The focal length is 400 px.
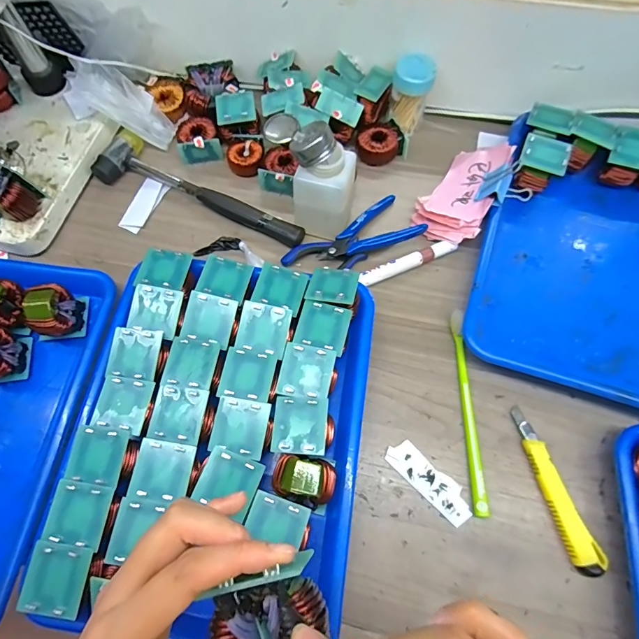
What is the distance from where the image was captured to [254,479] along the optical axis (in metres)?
0.309

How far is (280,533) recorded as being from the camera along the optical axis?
11.37 inches

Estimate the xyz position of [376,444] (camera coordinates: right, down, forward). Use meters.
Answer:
(0.052, 0.117, 0.366)

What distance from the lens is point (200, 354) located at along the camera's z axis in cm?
35.2

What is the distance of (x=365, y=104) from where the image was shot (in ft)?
1.650

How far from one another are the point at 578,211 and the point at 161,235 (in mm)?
483

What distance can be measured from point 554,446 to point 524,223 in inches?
9.74

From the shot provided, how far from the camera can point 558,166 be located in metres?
0.451

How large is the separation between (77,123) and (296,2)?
0.960ft

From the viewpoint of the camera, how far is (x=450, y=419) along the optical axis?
377 millimetres

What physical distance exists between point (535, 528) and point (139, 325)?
39.1 cm

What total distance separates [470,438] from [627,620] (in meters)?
0.174

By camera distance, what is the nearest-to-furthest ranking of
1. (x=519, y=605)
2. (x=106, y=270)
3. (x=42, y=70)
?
(x=519, y=605) < (x=106, y=270) < (x=42, y=70)

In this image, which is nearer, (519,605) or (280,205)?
(519,605)

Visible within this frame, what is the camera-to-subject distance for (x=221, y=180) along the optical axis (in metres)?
0.507

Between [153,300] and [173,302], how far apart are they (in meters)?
0.018

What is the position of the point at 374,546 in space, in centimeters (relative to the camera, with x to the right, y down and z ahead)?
(4.6, 19.3, 32.9)

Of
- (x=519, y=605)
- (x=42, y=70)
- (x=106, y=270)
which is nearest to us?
(x=519, y=605)

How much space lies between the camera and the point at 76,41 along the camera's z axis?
0.542 metres

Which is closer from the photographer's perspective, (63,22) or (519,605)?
(519,605)

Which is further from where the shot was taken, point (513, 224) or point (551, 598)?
point (513, 224)

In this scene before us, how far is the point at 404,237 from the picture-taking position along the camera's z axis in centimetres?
44.6

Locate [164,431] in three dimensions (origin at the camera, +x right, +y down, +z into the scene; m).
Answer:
(-0.130, 0.095, 0.323)
